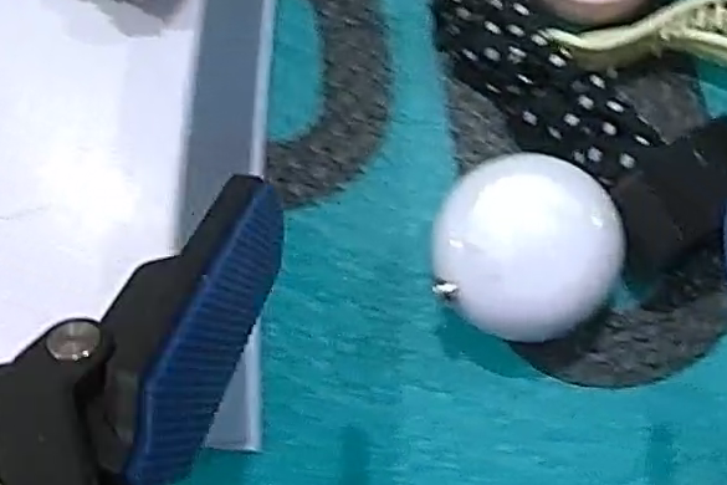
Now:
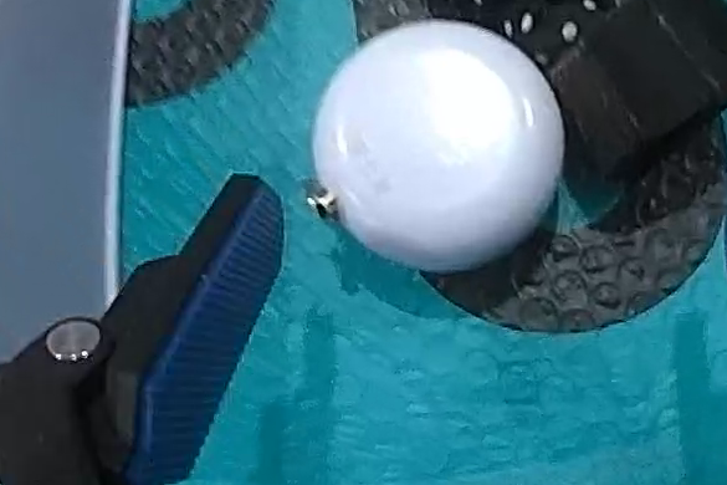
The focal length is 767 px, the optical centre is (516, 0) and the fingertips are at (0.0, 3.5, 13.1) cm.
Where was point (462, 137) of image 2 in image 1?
[542, 239]
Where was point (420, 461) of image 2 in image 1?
out of view
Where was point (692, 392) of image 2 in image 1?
[719, 432]
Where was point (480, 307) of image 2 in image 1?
[553, 369]
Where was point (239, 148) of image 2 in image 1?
[362, 247]
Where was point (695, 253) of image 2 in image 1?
[720, 327]
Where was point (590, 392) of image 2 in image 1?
[639, 433]
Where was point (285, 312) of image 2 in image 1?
[402, 373]
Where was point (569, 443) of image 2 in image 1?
[623, 472]
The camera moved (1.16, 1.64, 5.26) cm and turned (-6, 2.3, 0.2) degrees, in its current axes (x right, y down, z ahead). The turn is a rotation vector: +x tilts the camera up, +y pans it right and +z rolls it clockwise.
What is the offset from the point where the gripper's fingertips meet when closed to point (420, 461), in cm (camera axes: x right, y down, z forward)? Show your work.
In image 1: out of view, so can't triangulate
Depth by eye ~ 15.2 cm
Right of the camera ~ -2.2 cm
Down from the camera ~ 10.6 cm
Offset = (right, down, depth) - fingertips = (-2.2, 10.6, 15.2) - (0.0, 3.5, 13.1) = (-2.2, 7.1, 2.1) cm
Between the fingers? no
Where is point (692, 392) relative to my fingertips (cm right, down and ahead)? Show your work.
In image 1: (719, 432)
Lens distortion: too large to triangulate
Depth by eye ~ 15.5 cm
Right of the camera ~ 4.0 cm
Down from the camera ~ 8.9 cm
Offset = (right, down, depth) - fingertips = (4.0, 8.9, 15.5) - (0.0, 3.5, 13.1) = (4.0, 5.4, 2.4) cm
Between the fingers? no
